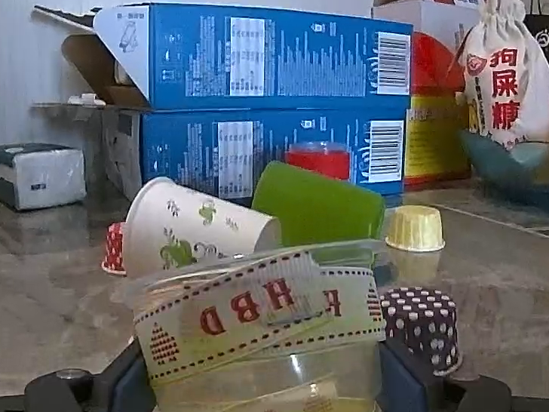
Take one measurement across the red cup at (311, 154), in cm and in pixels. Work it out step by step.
Actual size ≈ 5.8 cm
Edges: (288, 149), (350, 164)
Size in the image = √((350 − 288)² + (164 − 149)²) = 64 px
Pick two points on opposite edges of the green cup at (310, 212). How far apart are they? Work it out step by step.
Actual size ≈ 8.7 cm
Edges: (254, 195), (380, 233)
Size in the image = √((380 − 254)² + (233 − 195)²) = 132 px
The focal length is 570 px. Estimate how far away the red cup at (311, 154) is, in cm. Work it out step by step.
Depth = focal length × actual size ÷ size in the image = 570 × 5.8 ÷ 64 = 51.7 cm
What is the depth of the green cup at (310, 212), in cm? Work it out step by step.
Depth = focal length × actual size ÷ size in the image = 570 × 8.7 ÷ 132 = 37.6 cm
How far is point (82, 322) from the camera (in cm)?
30.7
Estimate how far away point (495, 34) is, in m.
0.592
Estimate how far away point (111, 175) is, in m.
0.676
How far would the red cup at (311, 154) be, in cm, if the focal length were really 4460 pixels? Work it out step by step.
Depth = focal length × actual size ÷ size in the image = 4460 × 5.8 ÷ 64 = 404.2 cm
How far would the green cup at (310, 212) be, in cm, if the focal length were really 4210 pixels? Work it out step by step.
Depth = focal length × actual size ÷ size in the image = 4210 × 8.7 ÷ 132 = 277.5 cm
